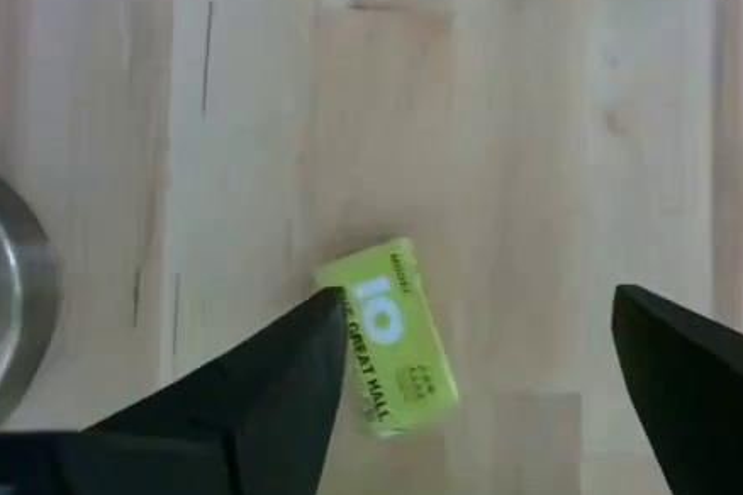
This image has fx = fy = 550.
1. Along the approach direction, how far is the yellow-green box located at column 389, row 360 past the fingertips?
4.1 cm
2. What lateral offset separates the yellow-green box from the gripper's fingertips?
left by 2.6 cm
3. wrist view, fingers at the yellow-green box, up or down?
down
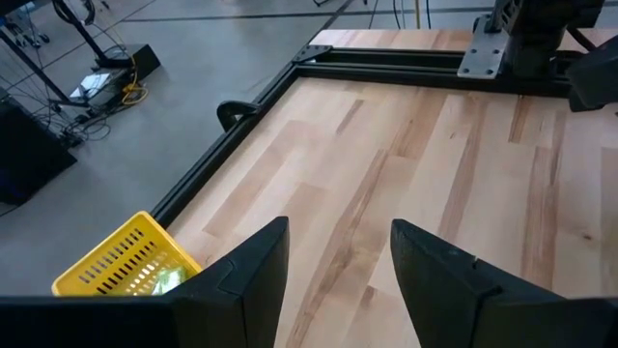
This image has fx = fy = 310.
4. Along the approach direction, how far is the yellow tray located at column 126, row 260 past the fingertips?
22.4 cm
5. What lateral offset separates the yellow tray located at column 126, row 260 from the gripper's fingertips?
left by 23.7 cm
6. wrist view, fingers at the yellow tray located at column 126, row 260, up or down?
down
